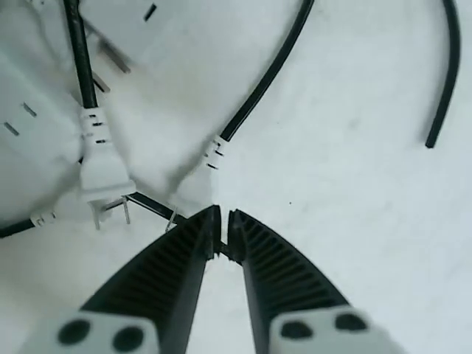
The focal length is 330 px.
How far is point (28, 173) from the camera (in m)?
0.169
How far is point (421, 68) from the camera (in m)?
0.148
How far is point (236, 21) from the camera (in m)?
0.141
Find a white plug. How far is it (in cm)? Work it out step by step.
Position in the image: (105, 180)
Edge pixels: (104, 113), (108, 199)
Span in pixels = √((108 − 104)² + (199 − 113)²) = 86 px
Actual span ≈ 3.7 cm
Depth = focal length × actual span / span in pixels = 330 × 3.7 / 86 = 14.2 cm
